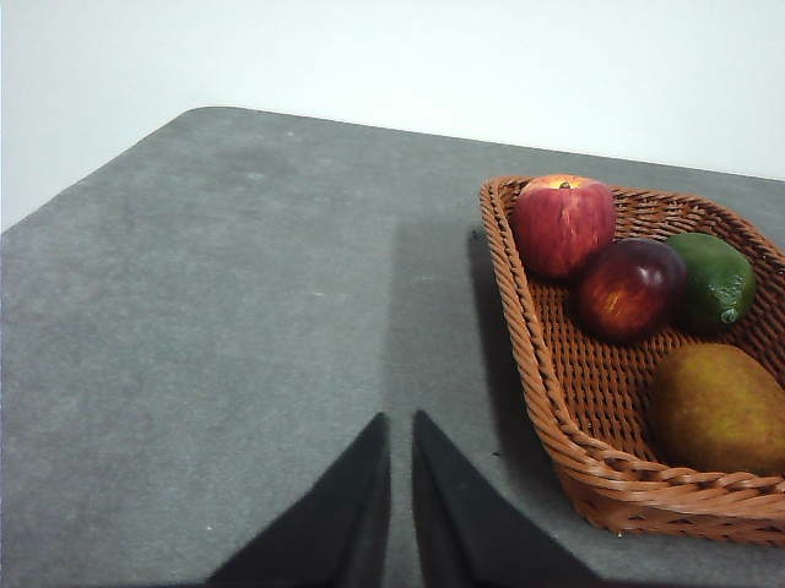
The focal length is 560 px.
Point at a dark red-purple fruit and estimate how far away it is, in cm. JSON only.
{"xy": [631, 286], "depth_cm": 31.9}
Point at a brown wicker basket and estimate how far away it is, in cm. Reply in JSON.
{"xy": [553, 393], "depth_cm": 22.4}
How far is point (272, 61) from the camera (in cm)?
66.2
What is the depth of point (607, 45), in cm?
64.9
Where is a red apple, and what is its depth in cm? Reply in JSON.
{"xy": [564, 222], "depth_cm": 36.2}
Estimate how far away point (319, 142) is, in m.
0.63
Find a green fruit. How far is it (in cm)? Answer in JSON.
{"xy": [714, 278], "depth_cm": 33.9}
